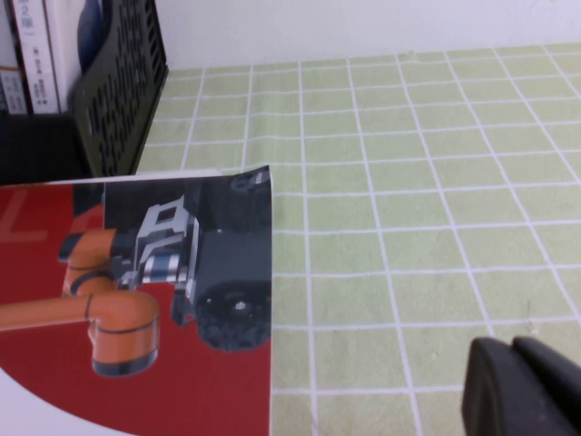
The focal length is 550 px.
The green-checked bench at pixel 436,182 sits 396 millimeters from the camera.
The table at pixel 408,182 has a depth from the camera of 397 millimeters.
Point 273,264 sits 341 millimeters from the camera.
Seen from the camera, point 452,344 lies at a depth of 294 millimeters.
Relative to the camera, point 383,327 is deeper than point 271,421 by 40 millimeters.
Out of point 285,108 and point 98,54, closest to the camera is point 98,54.
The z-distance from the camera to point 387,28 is 528 millimeters.
